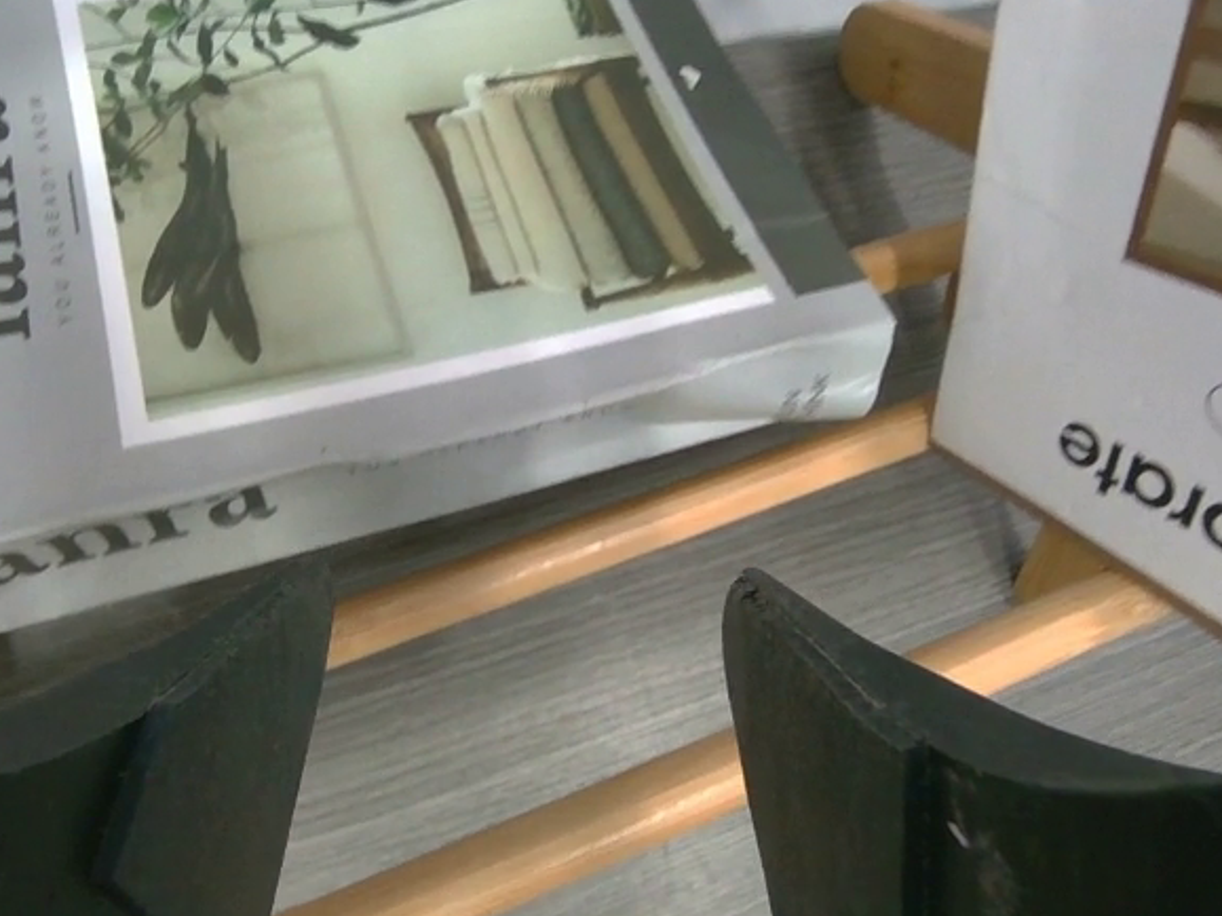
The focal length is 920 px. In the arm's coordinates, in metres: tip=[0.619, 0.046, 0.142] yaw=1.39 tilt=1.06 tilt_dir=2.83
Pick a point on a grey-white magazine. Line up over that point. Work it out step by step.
Grey-white magazine: pixel (292, 233)
Going straight down, the gripper lands at: (460, 599)
Gap right in the picture ≈ -0.041 m
Gap up in the picture ≈ 0.078 m
Picture right, in the arm's axes = (cos(yaw), sin(yaw)) = (cos(1.39), sin(1.39)) = (0.180, 0.984)
Picture up, in the arm's axes = (-sin(yaw), cos(yaw)) = (-0.984, 0.180)
Move = gap right * picture right + gap up * picture up = -0.041 * (0.180, 0.984) + 0.078 * (-0.984, 0.180) = (-0.084, -0.026) m
New position = tip + move = (0.619, 0.046) + (-0.084, -0.026) = (0.535, 0.020) m
Length of the move = sqrt((-0.084)^2 + (-0.026)^2) = 0.088 m
Lined up before moving (within 0.02 m)? 0.088 >= 0.02, so no
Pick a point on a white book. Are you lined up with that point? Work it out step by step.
White book: pixel (1220, 423)
Going straight down, the gripper lands at: (460, 599)
Gap right in the picture ≈ 0.135 m
Gap up in the picture ≈ 0.031 m
Picture right, in the arm's axes = (cos(yaw), sin(yaw)) = (cos(1.39), sin(1.39)) = (0.180, 0.984)
Picture up, in the arm's axes = (-sin(yaw), cos(yaw)) = (-0.984, 0.180)
Move = gap right * picture right + gap up * picture up = 0.135 * (0.180, 0.984) + 0.031 * (-0.984, 0.180) = (-0.006, 0.138) m
New position = tip + move = (0.619, 0.046) + (-0.006, 0.138) = (0.613, 0.184) m
Length of the move = sqrt((-0.006)^2 + 0.138^2) = 0.138 m
Lined up (within 0.02 m)? 0.138 >= 0.02, so no
